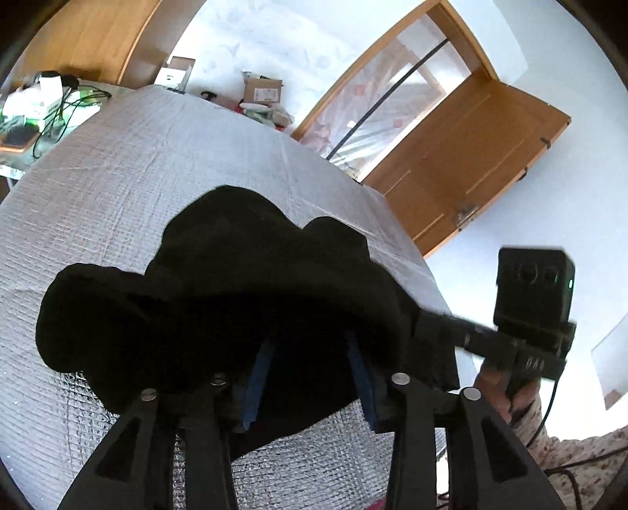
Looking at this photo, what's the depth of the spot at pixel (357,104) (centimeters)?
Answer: ~148.2 centimeters
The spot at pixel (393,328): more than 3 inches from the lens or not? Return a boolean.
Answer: true
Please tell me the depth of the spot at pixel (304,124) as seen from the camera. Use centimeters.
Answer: ~131.8 centimeters
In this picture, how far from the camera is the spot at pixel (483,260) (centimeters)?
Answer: ~118.0 centimeters
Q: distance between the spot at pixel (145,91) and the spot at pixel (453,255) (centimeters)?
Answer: ~164.9 centimeters
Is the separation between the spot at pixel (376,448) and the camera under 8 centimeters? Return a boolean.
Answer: false
